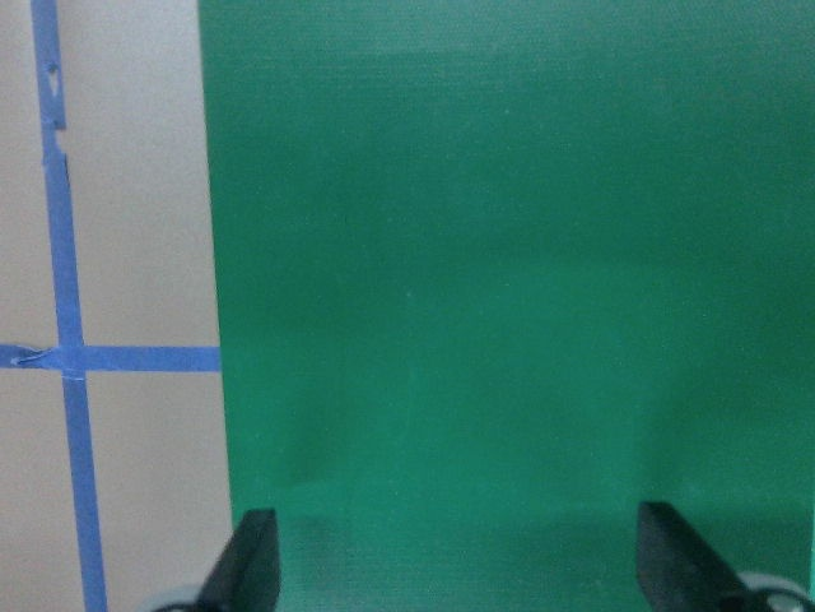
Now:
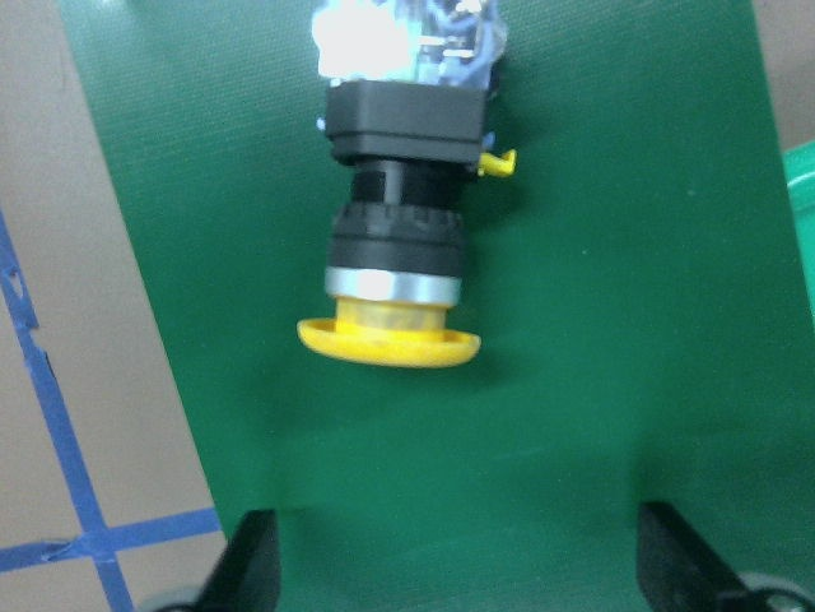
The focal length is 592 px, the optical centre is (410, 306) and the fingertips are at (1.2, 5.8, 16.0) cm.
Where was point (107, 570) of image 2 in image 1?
[73, 388]
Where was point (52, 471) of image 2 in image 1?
[43, 275]
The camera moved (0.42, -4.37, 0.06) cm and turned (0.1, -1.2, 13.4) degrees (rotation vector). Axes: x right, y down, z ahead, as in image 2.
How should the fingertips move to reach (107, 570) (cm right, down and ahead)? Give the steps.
Match in image 1: (73, 388)
Lens distortion: small
Without the rotation = (73, 388) rotated by (-0.1, 1.2, -13.4) degrees = (117, 462)
Disparity in y = 462 - 570 = -108 px
Pixels from centre = 462 - 306 = 156 px
Depth = (focal length × move down - pixels from centre × move ahead) / disparity = (592 × (-4.37) - 156 × 0.06) / (-108) = (-2587.04 - 9.36) / (-108) = -2596.4 / (-108) = 24.0 cm
Right of the camera = (x - centre x) × depth / focal length = (107 - 410) × 24.0 / 592 = -12.3 cm
Down from the camera = (y - centre y) × depth / focal length = (570 - 306) × 24.0 / 592 = 10.7 cm
From the fingertips = (right, down, depth) - fingertips = (-12.3, 10.7, 24.0) - (1.2, 5.8, 16.0) = (-13.5, 4.9, 8.0) cm
Would the fingertips close on that exact spot? no
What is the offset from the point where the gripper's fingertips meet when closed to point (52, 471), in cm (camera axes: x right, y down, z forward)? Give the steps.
Match in image 1: (43, 275)
Lens distortion: small
Without the rotation = (43, 275) rotated by (-0.1, 1.2, -13.4) degrees = (63, 360)
Disparity in y = 360 - 471 = -111 px
Pixels from centre = 360 - 306 = 54 px
Depth = (focal length × move down - pixels from centre × move ahead) / disparity = (592 × (-4.37) - 54 × 0.06) / (-111) = (-2587.04 - 3.24) / (-111) = -2590.28 / (-111) = 23.3 cm
Right of the camera = (x - centre x) × depth / focal length = (52 - 410) × 23.3 / 592 = -14.1 cm
Down from the camera = (y - centre y) × depth / focal length = (471 - 306) × 23.3 / 592 = 6.5 cm
From the fingertips = (right, down, depth) - fingertips = (-14.1, 6.5, 23.3) - (1.2, 5.8, 16.0) = (-15.3, 0.7, 7.3) cm
Would the fingertips close on that exact spot? no
